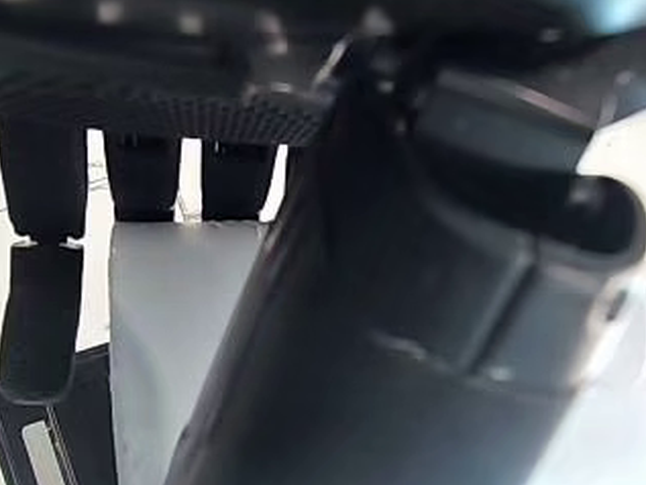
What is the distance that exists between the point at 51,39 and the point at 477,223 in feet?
0.127

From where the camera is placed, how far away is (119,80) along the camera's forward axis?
0.057 meters

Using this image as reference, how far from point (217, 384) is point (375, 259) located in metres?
0.024

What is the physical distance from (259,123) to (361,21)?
0.035 m

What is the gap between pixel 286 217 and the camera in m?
0.063

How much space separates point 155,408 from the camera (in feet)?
0.376

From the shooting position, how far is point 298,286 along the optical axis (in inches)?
2.32

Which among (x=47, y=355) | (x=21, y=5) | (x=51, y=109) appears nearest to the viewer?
(x=21, y=5)

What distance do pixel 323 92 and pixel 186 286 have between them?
3.21 inches

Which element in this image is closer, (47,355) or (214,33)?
(214,33)

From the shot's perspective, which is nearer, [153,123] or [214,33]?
[214,33]

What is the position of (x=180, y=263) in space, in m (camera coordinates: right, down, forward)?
(-0.033, 0.005, 0.136)

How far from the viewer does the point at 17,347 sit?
139 mm

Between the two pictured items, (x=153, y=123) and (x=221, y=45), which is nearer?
(x=221, y=45)

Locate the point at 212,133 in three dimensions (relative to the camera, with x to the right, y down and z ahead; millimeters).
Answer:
(-16, -16, 90)

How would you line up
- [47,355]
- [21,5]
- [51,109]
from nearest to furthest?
[21,5] < [51,109] < [47,355]

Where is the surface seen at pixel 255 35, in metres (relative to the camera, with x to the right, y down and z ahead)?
(-0.006, -0.017, 0.053)

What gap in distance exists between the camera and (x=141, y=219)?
14.9 centimetres

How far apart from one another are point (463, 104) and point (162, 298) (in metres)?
0.088

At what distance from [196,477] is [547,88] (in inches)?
2.07

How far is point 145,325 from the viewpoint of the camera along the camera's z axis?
124 mm

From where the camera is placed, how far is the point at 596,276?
5.6 centimetres

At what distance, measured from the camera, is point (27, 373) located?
13.8 centimetres
